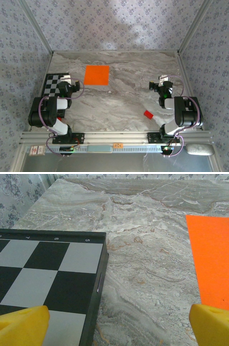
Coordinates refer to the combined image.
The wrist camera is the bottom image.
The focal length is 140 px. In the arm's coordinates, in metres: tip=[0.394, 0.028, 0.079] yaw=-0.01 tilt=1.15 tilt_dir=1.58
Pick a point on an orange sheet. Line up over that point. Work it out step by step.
Orange sheet: pixel (211, 263)
Spot straight below the gripper: (120, 335)
Error right in the image ≈ 0.123 m
Error up in the image ≈ 0.085 m
Image right, in the arm's axes = (cos(yaw), sin(yaw)) = (cos(-0.01), sin(-0.01)) = (1.000, -0.010)
Image up, in the arm's axes = (-sin(yaw), cos(yaw)) = (0.010, 1.000)
Move = error right × image right + error up × image up = 0.123 × (1.000, -0.010) + 0.085 × (0.010, 1.000) = (0.124, 0.084) m
Goal = tip + move = (0.394, 0.028) + (0.124, 0.084) = (0.518, 0.112) m
Length of the move = √(0.124² + 0.084²) = 0.150 m
Lined up already (within 0.02 m)? 0.150 ≥ 0.02, so no
